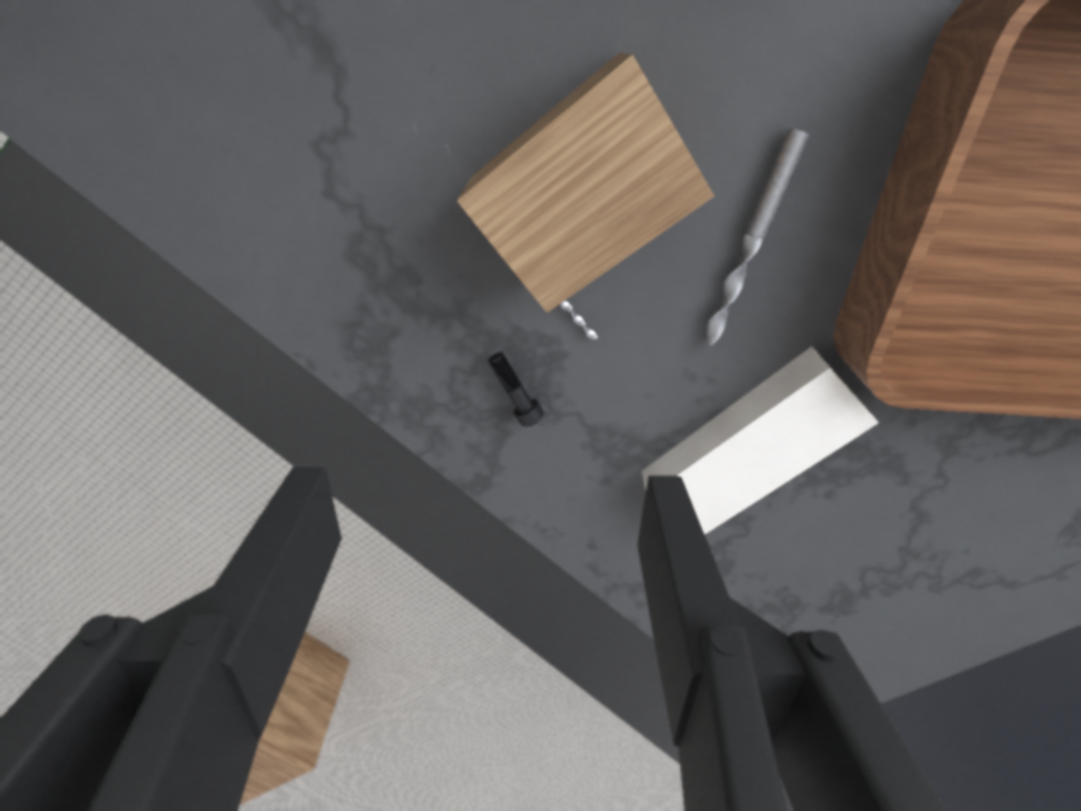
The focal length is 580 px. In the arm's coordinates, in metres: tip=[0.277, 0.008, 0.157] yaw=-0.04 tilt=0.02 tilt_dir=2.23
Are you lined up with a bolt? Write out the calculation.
Bolt: at (515, 391)
Spot straight below the gripper: (519, 289)
Gap right in the image ≈ -0.001 m
Gap up in the image ≈ -0.044 m
Image right, in the arm's axes = (cos(yaw), sin(yaw)) = (cos(-0.04), sin(-0.04)) = (0.999, -0.040)
Image up, in the arm's axes = (-sin(yaw), cos(yaw)) = (0.040, 0.999)
Move = gap right × image right + gap up × image up = -0.001 × (0.999, -0.040) + (-0.044) × (0.040, 0.999) = (-0.003, -0.044) m
Target = tip + move = (0.277, 0.008) + (-0.003, -0.044) = (0.274, -0.036) m
Distance to move = √((-0.003)² + (-0.044)²) = 0.044 m
Lined up (within 0.02 m)? 0.044 ≥ 0.02, so no
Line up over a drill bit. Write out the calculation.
Drill bit: at (758, 226)
Spot straight below the gripper: (519, 289)
Gap right in the image ≈ 0.091 m
Gap up in the image ≈ 0.031 m
Image right, in the arm's axes = (cos(yaw), sin(yaw)) = (cos(-0.04), sin(-0.04)) = (0.999, -0.040)
Image up, in the arm's axes = (-sin(yaw), cos(yaw)) = (0.040, 0.999)
Move = gap right × image right + gap up × image up = 0.091 × (0.999, -0.040) + 0.031 × (0.040, 0.999) = (0.092, 0.027) m
Target = tip + move = (0.277, 0.008) + (0.092, 0.027) = (0.369, 0.035) m
Distance to move = √(0.092² + 0.027²) = 0.096 m
Lined up to begin with (within 0.02 m)? 0.096 ≥ 0.02, so no
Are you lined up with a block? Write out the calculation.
Block: at (586, 183)
Spot straight below the gripper: (519, 289)
Gap right in the image ≈ 0.023 m
Gap up in the image ≈ 0.050 m
Image right, in the arm's axes = (cos(yaw), sin(yaw)) = (cos(-0.04), sin(-0.04)) = (0.999, -0.040)
Image up, in the arm's axes = (-sin(yaw), cos(yaw)) = (0.040, 0.999)
Move = gap right × image right + gap up × image up = 0.023 × (0.999, -0.040) + 0.050 × (0.040, 0.999) = (0.025, 0.049) m
Target = tip + move = (0.277, 0.008) + (0.025, 0.049) = (0.302, 0.057) m
Distance to move = √(0.025² + 0.049²) = 0.055 m
Lined up (within 0.02 m)? 0.055 ≥ 0.02, so no
